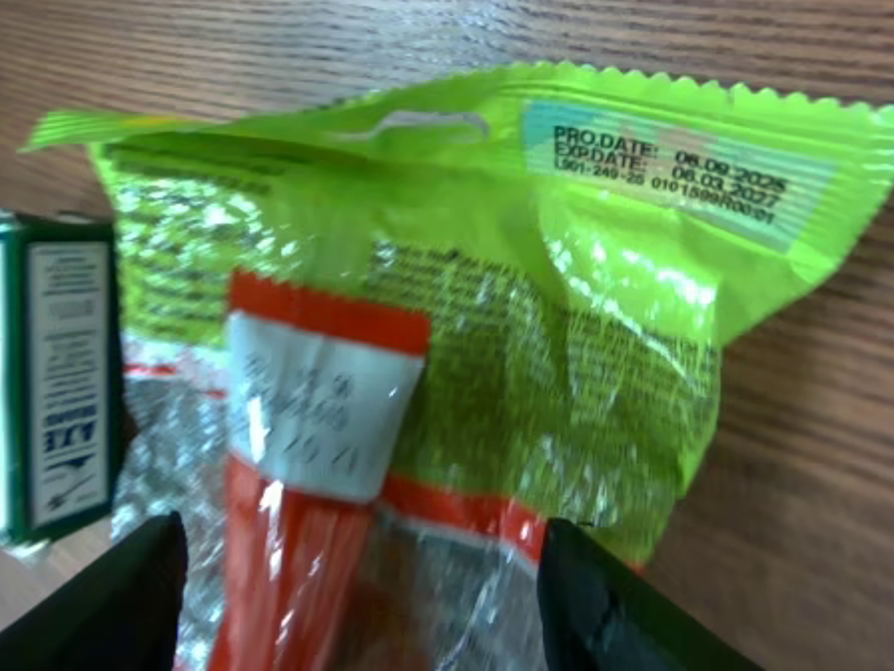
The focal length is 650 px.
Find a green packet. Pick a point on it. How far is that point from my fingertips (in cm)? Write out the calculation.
Where the fingertips would meet: at (359, 547), depth ≈ 9.5 cm
Green packet: at (595, 210), depth ≈ 9.7 cm
Forward = object depth - fingertip depth = 9.7 - 9.5 = 0.2 cm
Right of the fingertips ≈ 3.6 cm
Down from the fingertips ≈ -5.0 cm
Straight-line distance = √(forward² + right² + down²) = √(0.2² + 3.6² + (-5.0)²) = 6.2 cm
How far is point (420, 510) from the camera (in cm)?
11.1
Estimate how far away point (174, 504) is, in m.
0.159
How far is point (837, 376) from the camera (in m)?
0.098
